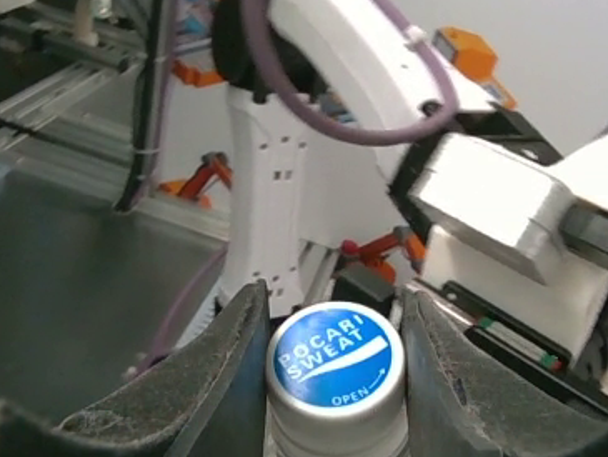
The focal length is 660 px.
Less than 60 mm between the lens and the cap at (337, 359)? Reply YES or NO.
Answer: NO
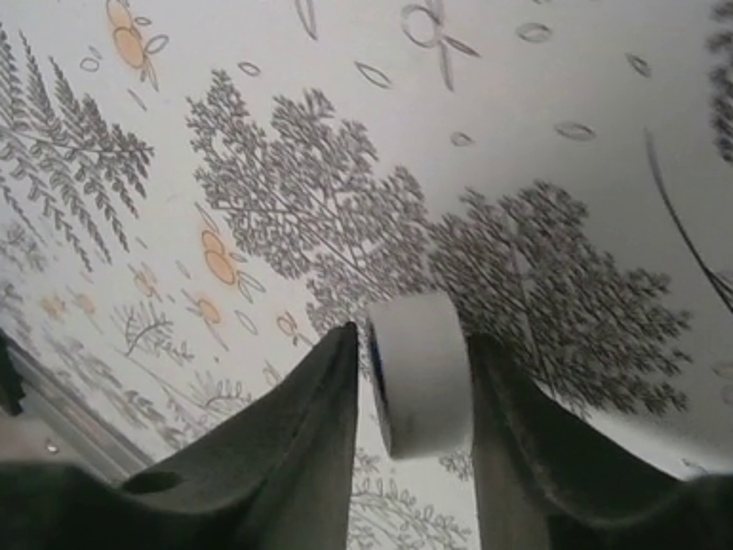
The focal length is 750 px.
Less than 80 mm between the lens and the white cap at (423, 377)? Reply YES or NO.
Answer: NO
